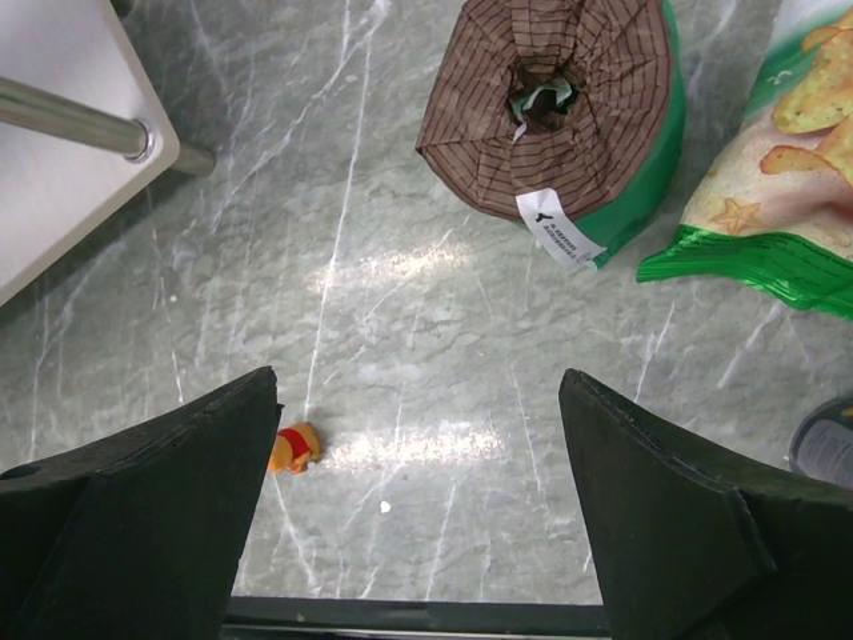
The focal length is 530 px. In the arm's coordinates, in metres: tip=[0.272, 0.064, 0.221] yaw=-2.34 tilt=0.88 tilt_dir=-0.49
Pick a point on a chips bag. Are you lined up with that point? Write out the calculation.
Chips bag: at (768, 216)
Going straight down, the gripper lands at: (532, 332)
Error right in the image ≈ 0.119 m
Error up in the image ≈ 0.061 m
Image right, in the arm's axes = (cos(yaw), sin(yaw)) = (cos(-2.34), sin(-2.34)) = (-0.696, -0.718)
Image up, in the arm's axes = (-sin(yaw), cos(yaw)) = (0.718, -0.696)
Move = error right × image right + error up × image up = 0.119 × (-0.696, -0.718) + 0.061 × (0.718, -0.696) = (-0.039, -0.128) m
New position = tip + move = (0.272, 0.064) + (-0.039, -0.128) = (0.233, -0.064) m
Distance to move = √((-0.039)² + (-0.128)²) = 0.134 m
Lined up (within 0.02 m)? 0.134 ≥ 0.02, so no
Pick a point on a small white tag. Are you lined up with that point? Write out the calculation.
Small white tag: at (540, 210)
Going straight down, the gripper lands at: (532, 332)
Error right in the image ≈ 0.020 m
Error up in the image ≈ 0.063 m
Image right, in the arm's axes = (cos(yaw), sin(yaw)) = (cos(-2.34), sin(-2.34)) = (-0.696, -0.718)
Image up, in the arm's axes = (-sin(yaw), cos(yaw)) = (0.718, -0.696)
Move = error right × image right + error up × image up = 0.020 × (-0.696, -0.718) + 0.063 × (0.718, -0.696) = (0.031, -0.058) m
New position = tip + move = (0.272, 0.064) + (0.031, -0.058) = (0.303, 0.006) m
Distance to move = √(0.031² + (-0.058)²) = 0.066 m
Lined up (within 0.02 m)? 0.066 ≥ 0.02, so no
